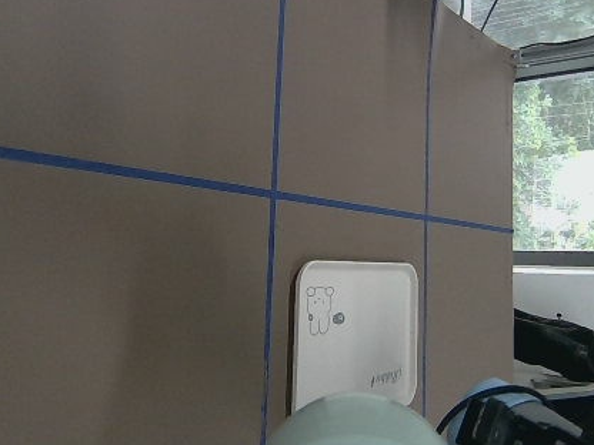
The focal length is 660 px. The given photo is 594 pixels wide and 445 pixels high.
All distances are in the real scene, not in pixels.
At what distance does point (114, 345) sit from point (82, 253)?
97 mm

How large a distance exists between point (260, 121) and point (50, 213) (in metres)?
0.300

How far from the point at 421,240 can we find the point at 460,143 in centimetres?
23.7

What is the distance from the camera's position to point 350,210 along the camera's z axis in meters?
0.958

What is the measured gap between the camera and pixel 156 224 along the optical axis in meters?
0.685

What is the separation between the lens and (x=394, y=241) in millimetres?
1053

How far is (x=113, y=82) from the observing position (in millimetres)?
644

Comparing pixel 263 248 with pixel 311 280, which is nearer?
pixel 263 248

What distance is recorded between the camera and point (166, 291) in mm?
696

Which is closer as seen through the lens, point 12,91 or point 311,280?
point 12,91

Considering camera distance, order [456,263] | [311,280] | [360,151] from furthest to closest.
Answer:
[456,263]
[360,151]
[311,280]

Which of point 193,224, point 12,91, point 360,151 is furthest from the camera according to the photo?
point 360,151

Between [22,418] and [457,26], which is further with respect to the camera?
[457,26]

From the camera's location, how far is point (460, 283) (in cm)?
123.2

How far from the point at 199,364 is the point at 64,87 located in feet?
1.059

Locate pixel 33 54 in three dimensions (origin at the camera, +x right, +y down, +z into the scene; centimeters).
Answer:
(-23.2, -14.8, 58.0)

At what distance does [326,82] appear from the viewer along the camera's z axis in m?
0.916

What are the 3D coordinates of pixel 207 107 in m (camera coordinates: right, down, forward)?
(-0.100, -0.130, 0.742)

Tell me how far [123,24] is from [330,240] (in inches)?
16.15

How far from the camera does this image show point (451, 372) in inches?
47.18

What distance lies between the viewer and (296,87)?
86.4 centimetres

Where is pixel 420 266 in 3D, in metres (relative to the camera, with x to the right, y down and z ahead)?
(0.208, 0.073, 1.119)

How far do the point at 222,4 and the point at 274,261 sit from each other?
315 mm
